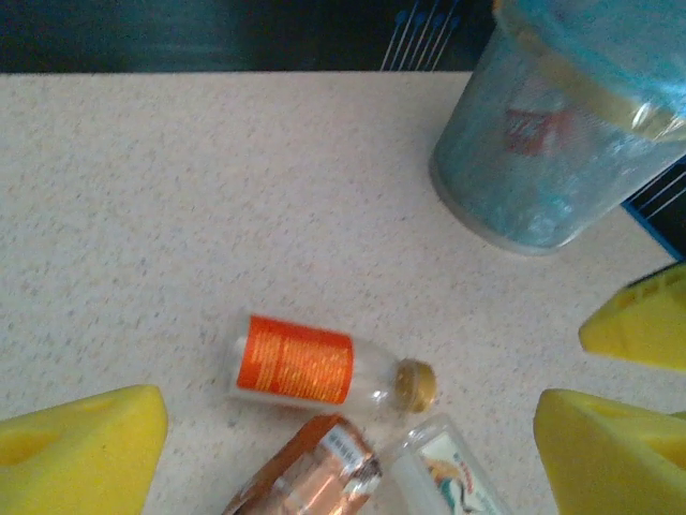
[request] Is pixel (38,443) farther from the camera than pixel (118,319), or is it the other way around? Answer in a sentence.
[reply] Depth comparison of pixel (38,443) and pixel (118,319): the farther is pixel (118,319).
[request] Camera distance of pixel (465,307)? Answer in a sentence.
[reply] The estimated depth of pixel (465,307) from the camera is 42.7 cm.
[request] Could you estimate how much farther pixel (515,376) is from the camera than pixel (157,323)? Answer in a sentence.
[reply] Relative to pixel (157,323), pixel (515,376) is further back by 7.0 cm.
[request] Relative to the camera, is pixel (75,386) nearer than pixel (28,41)? Write 1 for yes and 0 for no.
[reply] 1
[request] how far pixel (118,319) from pixel (515,376)
Answer in a sentence.
[reply] Pixel (515,376) lies at a distance from pixel (118,319) of about 35.0 cm.
